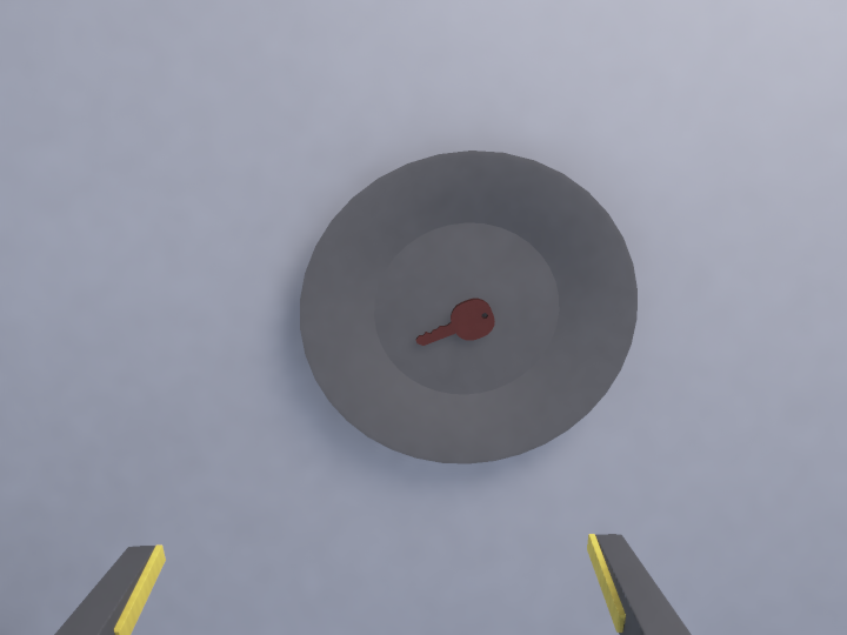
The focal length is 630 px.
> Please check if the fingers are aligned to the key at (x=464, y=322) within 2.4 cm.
No.
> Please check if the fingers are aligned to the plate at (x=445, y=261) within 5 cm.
Yes.
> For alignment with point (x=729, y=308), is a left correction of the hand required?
No.
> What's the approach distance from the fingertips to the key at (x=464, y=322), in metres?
Close to 0.225 m.
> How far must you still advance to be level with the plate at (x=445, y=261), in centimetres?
22.9 cm from the fingertips.
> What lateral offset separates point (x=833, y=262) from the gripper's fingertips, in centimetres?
27.0 cm to the right to line up with point (x=833, y=262).
